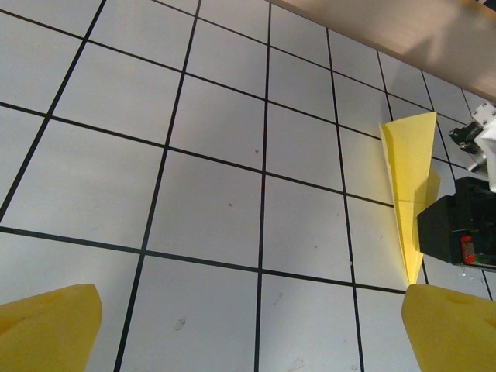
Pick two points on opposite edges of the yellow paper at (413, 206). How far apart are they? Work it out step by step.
Physical size ≈ 18.8 cm
Edges: (408, 117), (417, 277)
Apparent size = sqrt((417 - 408)^2 + (277 - 117)^2) = 160 px
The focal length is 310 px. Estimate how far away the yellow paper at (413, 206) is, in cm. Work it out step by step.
Depth = focal length * physical size / apparent size = 310 * 18.8 / 160 = 36.4 cm
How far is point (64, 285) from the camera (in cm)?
20.9
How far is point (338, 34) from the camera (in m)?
0.490
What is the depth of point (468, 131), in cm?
26.7
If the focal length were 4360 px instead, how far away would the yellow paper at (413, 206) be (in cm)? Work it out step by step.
Depth = focal length * physical size / apparent size = 4360 * 18.8 / 160 = 512.3 cm
